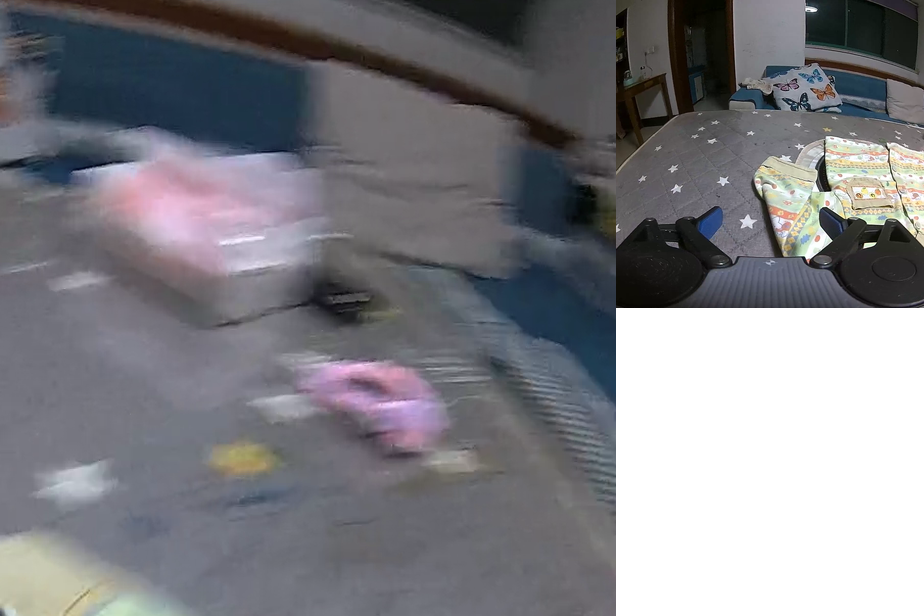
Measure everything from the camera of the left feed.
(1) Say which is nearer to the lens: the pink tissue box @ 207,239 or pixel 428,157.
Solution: pink tissue box @ 207,239
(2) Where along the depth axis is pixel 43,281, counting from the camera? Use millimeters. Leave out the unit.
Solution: 410
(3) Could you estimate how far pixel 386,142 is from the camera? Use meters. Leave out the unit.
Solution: 1.932
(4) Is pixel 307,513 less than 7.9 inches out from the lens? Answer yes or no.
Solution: no
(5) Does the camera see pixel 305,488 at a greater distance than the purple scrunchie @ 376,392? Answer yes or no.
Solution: no
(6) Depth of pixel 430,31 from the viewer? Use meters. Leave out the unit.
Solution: 2.677
